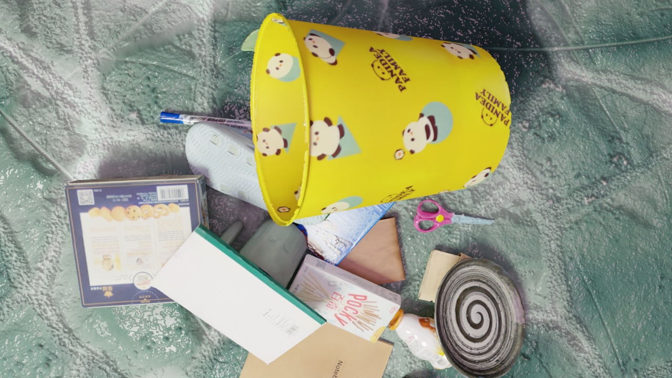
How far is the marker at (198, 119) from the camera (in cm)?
73.3
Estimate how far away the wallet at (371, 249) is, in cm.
74.9
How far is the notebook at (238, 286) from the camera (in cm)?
65.1
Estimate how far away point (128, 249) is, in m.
0.666
